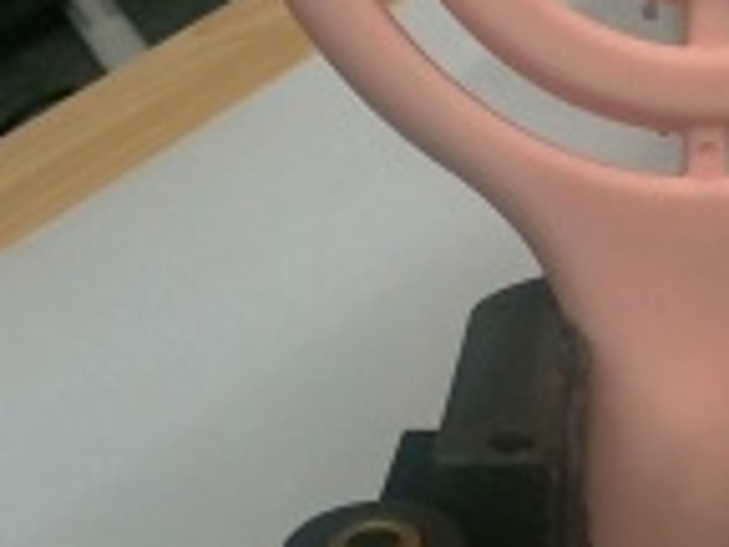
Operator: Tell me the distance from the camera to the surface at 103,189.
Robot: 389 mm
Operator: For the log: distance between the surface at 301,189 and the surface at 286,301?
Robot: 46 mm
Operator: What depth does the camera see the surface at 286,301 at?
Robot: 321 mm
